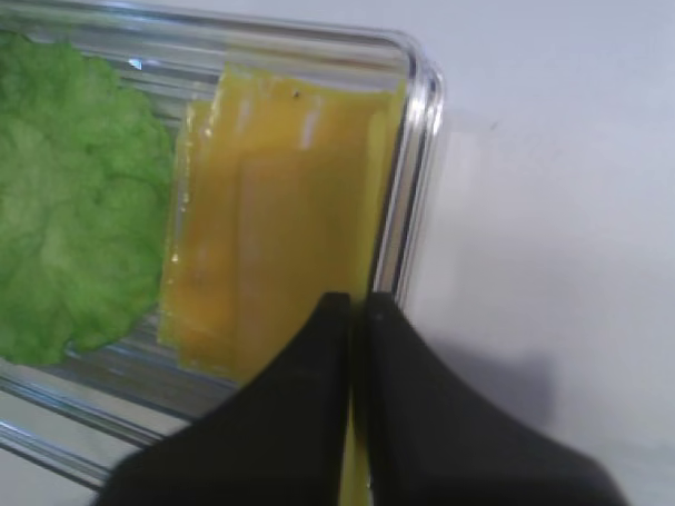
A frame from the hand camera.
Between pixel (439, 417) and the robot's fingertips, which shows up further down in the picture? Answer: pixel (439, 417)
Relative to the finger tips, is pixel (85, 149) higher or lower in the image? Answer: higher
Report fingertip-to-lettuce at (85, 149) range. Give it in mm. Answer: 133
